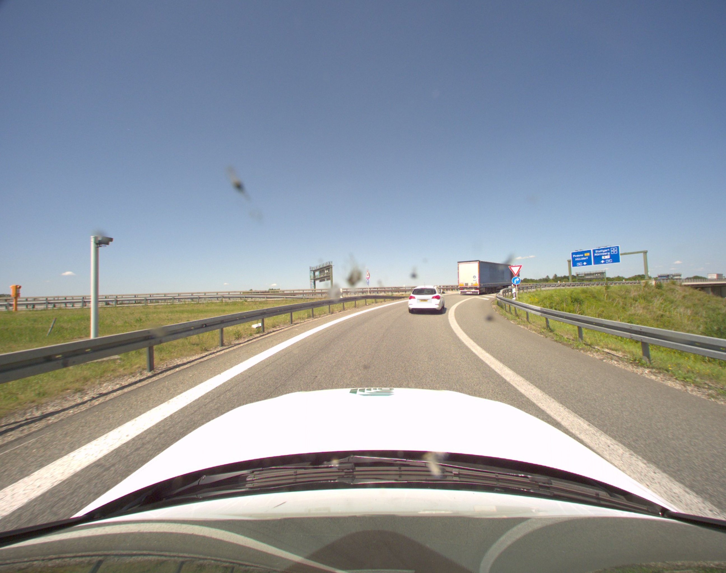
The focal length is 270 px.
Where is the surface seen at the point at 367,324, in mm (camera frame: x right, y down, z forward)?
(-8, 1464, 10165)

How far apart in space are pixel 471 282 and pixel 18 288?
3894 centimetres

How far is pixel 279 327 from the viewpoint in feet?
31.2

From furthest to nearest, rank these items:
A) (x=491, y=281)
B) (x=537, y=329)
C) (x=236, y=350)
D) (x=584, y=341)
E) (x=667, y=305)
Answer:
1. (x=667, y=305)
2. (x=491, y=281)
3. (x=537, y=329)
4. (x=584, y=341)
5. (x=236, y=350)

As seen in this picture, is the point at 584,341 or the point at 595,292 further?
the point at 595,292

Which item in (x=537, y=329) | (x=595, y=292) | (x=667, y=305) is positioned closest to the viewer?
(x=537, y=329)

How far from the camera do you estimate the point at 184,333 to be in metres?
5.55

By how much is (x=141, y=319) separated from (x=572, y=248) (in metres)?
88.3

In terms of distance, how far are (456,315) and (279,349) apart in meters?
9.24

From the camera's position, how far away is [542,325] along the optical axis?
9723mm

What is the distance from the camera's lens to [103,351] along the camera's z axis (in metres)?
3.98

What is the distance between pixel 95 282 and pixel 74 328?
6.64 metres

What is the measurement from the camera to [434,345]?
6.80 m

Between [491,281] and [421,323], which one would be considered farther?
[491,281]

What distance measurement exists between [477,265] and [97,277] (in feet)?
101

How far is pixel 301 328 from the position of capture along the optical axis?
9.13m

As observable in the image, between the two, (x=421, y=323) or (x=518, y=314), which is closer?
(x=421, y=323)

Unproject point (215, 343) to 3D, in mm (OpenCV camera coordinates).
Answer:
(-3872, 1475, 6897)

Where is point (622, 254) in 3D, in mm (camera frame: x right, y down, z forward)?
(58769, -6880, 62768)

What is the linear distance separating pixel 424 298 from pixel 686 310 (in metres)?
55.0

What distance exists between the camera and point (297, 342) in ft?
23.1

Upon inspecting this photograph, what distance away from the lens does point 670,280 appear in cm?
6444

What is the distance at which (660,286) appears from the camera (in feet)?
185
